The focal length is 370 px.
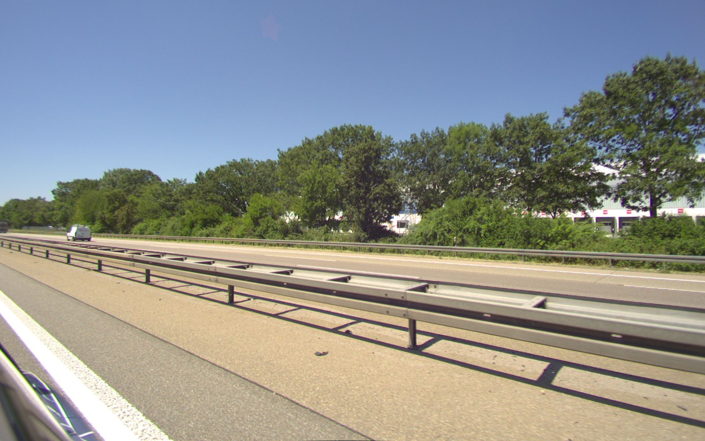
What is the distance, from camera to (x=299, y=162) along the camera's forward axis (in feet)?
186

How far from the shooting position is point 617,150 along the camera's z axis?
95.1 feet

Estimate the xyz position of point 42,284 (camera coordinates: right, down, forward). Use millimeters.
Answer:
(-7945, 1654, 9546)

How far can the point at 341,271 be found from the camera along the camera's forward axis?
13.5m

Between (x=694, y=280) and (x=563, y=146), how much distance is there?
93.3ft

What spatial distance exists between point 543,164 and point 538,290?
2795cm

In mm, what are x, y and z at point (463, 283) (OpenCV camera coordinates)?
(3299, 1783, 10418)

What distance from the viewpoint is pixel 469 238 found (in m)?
25.2

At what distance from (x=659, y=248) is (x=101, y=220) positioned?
285ft

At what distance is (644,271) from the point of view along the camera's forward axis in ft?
54.0

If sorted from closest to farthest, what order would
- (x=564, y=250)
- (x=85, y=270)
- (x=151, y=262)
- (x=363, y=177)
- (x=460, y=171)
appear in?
(x=151, y=262) < (x=85, y=270) < (x=564, y=250) < (x=363, y=177) < (x=460, y=171)

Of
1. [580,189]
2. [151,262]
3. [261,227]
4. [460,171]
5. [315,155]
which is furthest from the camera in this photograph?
[315,155]

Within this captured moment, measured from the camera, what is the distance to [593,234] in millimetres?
21521

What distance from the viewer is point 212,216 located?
51.4 m

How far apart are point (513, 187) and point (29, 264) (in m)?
38.3

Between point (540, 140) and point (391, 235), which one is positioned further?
point (540, 140)

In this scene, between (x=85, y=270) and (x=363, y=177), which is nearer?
(x=85, y=270)

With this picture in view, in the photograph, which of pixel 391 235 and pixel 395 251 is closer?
pixel 395 251

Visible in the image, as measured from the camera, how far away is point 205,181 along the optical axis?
64.1 m

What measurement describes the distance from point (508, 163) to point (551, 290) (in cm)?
3204

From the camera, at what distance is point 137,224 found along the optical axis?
69808 mm

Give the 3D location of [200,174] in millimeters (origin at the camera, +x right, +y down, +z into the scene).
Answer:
(-26571, -7944, 66414)

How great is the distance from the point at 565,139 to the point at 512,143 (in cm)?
442
